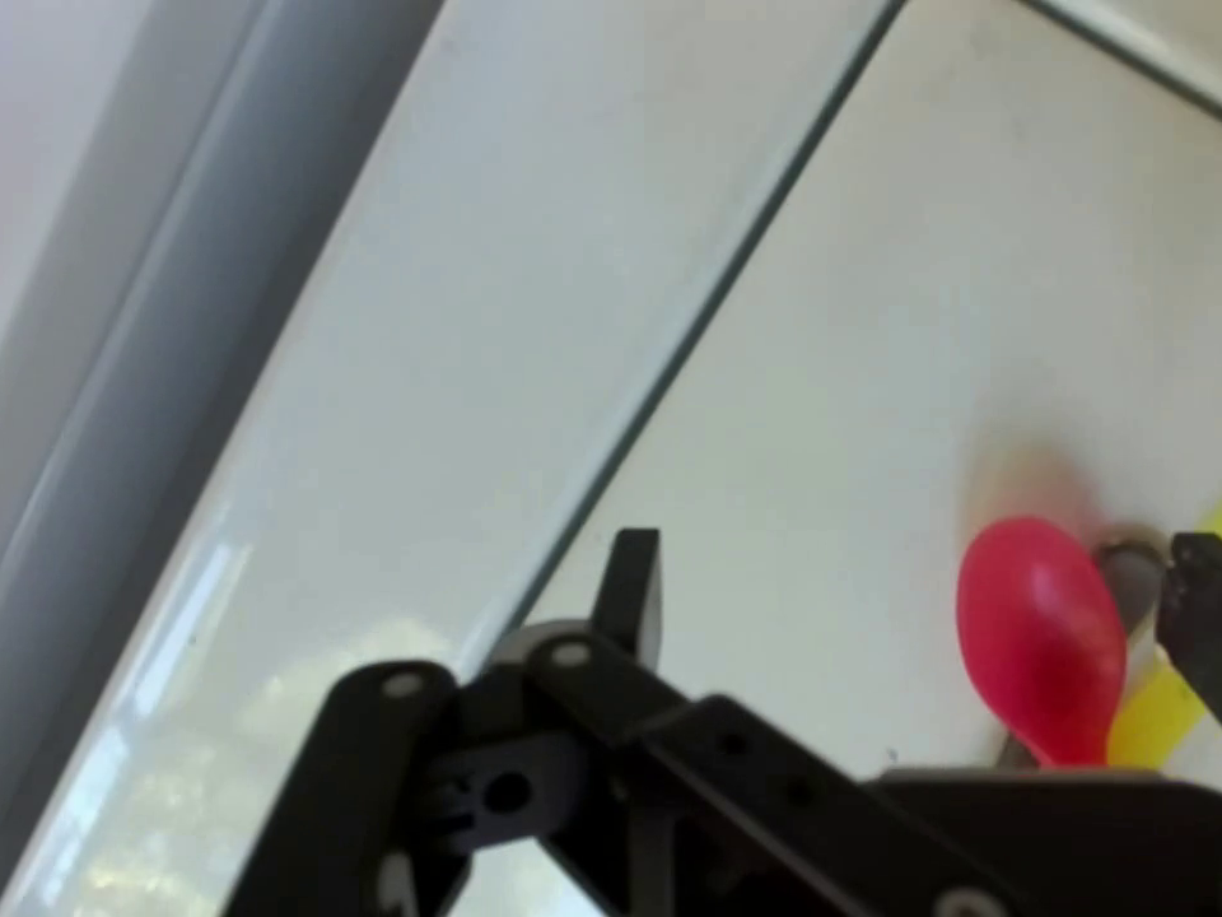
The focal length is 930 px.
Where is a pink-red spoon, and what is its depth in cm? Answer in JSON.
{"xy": [1039, 625], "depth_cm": 19.6}
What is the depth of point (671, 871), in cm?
9.9
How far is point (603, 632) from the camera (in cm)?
12.3
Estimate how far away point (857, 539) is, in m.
0.206
